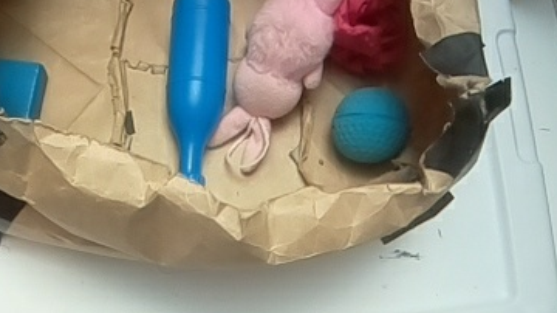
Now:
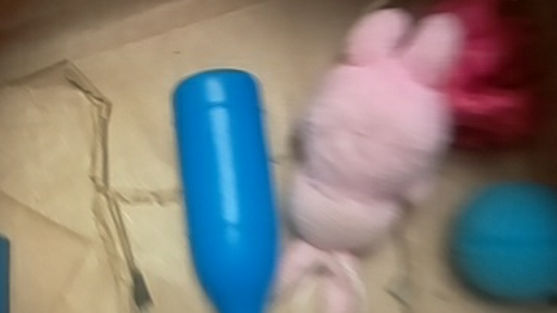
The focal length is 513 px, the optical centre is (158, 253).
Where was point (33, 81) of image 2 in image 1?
out of view
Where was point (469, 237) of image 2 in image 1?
[338, 114]
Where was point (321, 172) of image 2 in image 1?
[254, 54]
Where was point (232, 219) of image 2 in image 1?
[197, 75]
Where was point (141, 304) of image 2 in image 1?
[128, 131]
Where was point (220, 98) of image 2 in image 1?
[204, 3]
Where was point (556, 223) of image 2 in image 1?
[388, 108]
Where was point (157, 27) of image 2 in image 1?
out of view
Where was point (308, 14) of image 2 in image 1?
out of view
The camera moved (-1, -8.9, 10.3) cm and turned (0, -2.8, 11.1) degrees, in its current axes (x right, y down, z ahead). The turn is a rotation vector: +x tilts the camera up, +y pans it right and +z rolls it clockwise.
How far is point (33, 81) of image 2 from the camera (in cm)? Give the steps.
Match in image 1: out of view, so can't triangulate
Depth ≈ 22.0 cm
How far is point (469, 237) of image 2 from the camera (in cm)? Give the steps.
Match in image 1: (338, 114)
Lens distortion: too large to triangulate
Depth ≈ 16.8 cm
